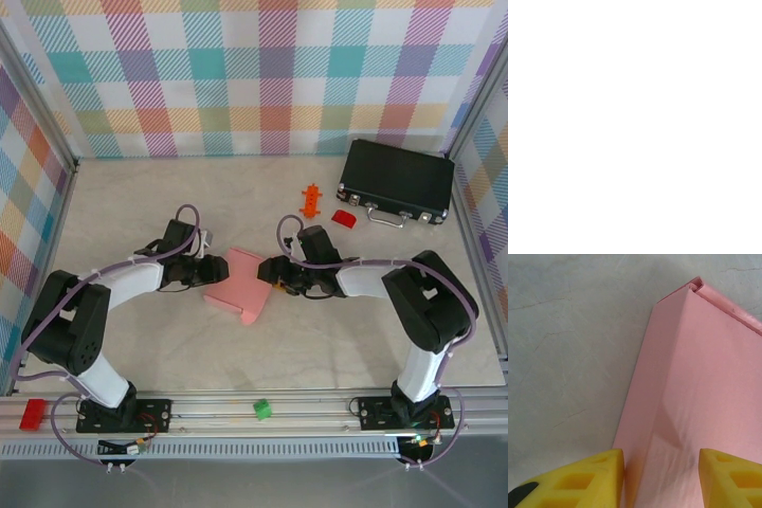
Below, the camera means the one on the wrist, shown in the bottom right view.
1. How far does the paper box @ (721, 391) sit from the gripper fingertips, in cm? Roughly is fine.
4 centimetres
